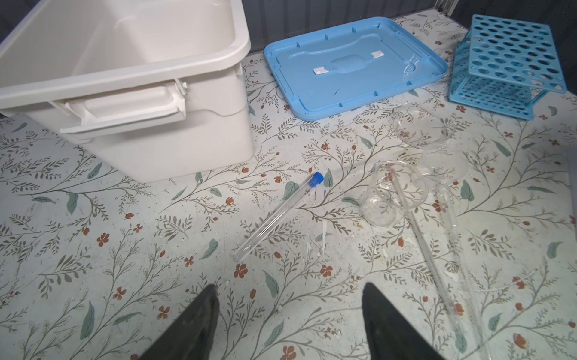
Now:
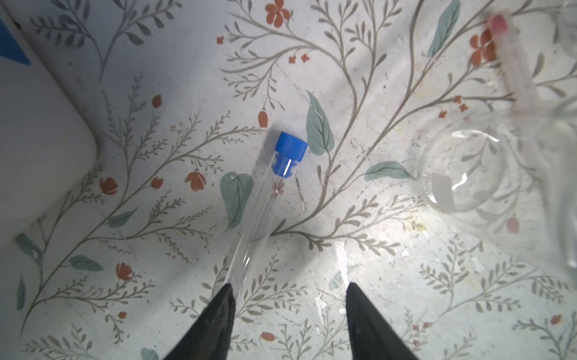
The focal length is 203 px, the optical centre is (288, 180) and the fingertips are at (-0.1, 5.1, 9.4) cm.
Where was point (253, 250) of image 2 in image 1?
[287, 210]
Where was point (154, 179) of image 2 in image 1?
[262, 173]
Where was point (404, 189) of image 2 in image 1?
[356, 209]
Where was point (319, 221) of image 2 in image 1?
[319, 209]
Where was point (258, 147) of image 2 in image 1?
[305, 177]
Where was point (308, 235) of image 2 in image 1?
[313, 213]
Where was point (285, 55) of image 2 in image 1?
[323, 156]
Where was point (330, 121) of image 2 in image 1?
[333, 178]
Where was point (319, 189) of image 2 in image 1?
[323, 198]
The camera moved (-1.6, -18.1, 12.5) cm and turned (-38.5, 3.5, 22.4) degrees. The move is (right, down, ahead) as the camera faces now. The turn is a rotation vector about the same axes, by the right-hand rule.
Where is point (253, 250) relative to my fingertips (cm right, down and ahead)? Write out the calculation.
Match in image 1: (287, 210)
Lens distortion: small
Without the rotation = (287, 210) rotated by (38.5, -3.5, -22.4) degrees = (257, 67)
Parallax in y = 67 - 250 = -183 px
Pixels from centre = 67 - 180 = -113 px
Depth = (focal length · move down - pixels from centre · move ahead) / parallax = (203 · (-18.1) - (-113) · 12.5) / (-183) = (-3674.3 - (-1412.5)) / (-183) = -2261.8 / (-183) = 12.4 cm
Right of the camera ≈ -2.2 cm
Down from the camera ≈ 4.0 cm
From the fingertips = (right, down, depth) - fingertips = (-2.2, 4.0, 12.4) - (-0.1, 5.1, 9.4) = (-2.1, -1.1, 3.0) cm
Between the fingers? no
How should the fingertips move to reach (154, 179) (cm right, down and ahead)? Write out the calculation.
Match in image 1: (262, 173)
Lens distortion: small
Without the rotation = (262, 173) rotated by (38.5, -3.5, -22.4) degrees = (206, 30)
Parallax in y = 30 - 179 = -149 px
Pixels from centre = 30 - 180 = -150 px
Depth = (focal length · move down - pixels from centre · move ahead) / parallax = (203 · (-18.1) - (-150) · 12.5) / (-149) = (-3674.3 - (-1875)) / (-149) = -1799.3 / (-149) = 12.1 cm
Right of the camera = (x - centre x) · depth / focal length = (154 - 288) · 12.1 / 203 = -8.0 cm
Down from the camera = (y - centre y) · depth / focal length = (179 - 180) · 12.1 / 203 = -0.1 cm
From the fingertips = (right, down, depth) - fingertips = (-8.0, -0.1, 12.1) - (-0.1, 5.1, 9.4) = (-7.9, -5.2, 2.7) cm
Between the fingers? no
